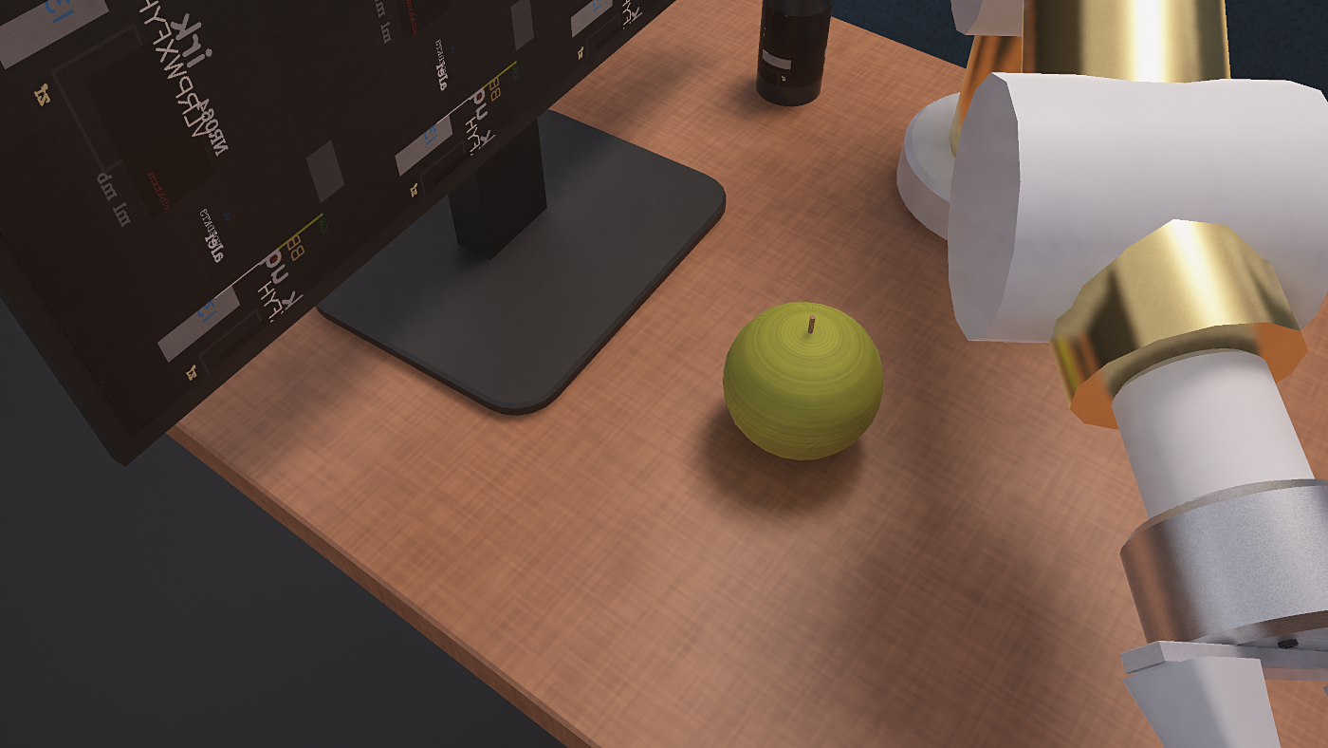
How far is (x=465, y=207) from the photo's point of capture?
1.971 ft

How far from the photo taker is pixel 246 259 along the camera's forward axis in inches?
17.42

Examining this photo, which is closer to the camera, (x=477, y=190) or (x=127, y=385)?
(x=127, y=385)

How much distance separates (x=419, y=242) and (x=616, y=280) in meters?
0.122

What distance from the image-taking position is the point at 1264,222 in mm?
344

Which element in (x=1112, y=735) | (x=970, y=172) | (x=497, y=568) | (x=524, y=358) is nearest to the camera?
(x=970, y=172)

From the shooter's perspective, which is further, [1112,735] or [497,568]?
[497,568]

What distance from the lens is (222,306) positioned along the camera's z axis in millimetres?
442

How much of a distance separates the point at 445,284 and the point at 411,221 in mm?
87

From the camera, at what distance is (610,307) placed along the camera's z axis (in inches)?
23.58

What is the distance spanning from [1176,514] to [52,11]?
375 mm

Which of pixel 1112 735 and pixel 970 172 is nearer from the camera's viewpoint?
pixel 970 172

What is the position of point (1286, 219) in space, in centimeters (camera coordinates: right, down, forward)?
(20.2, -5.0, 34.4)

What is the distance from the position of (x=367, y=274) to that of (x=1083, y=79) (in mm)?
404

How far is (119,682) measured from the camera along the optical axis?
1.443 m

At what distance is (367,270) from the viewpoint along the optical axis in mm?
618

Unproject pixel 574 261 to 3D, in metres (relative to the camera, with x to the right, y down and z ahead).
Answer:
(-0.053, -0.066, 0.622)

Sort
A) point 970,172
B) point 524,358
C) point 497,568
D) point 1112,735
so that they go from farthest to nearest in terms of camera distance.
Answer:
point 524,358
point 497,568
point 1112,735
point 970,172

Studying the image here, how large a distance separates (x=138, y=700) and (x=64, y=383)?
122.1 centimetres

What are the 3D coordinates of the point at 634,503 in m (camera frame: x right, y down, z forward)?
(-0.015, 0.064, 0.527)

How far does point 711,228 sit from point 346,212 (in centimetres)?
24.3

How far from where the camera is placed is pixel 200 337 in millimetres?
439

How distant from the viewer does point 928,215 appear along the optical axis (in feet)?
2.114
